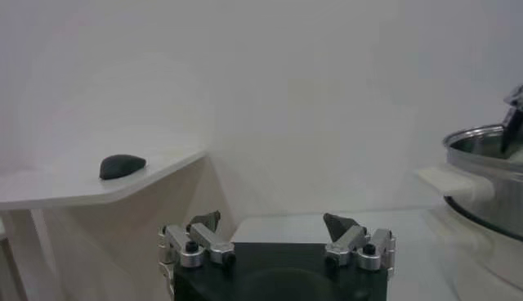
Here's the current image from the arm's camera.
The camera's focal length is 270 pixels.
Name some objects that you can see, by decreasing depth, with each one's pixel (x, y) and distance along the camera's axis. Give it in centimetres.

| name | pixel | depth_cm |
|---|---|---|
| white corner shelf | [69, 182] | 54.3 |
| black stone | [115, 166] | 52.6 |
| silver metal pot | [484, 183] | 26.5 |

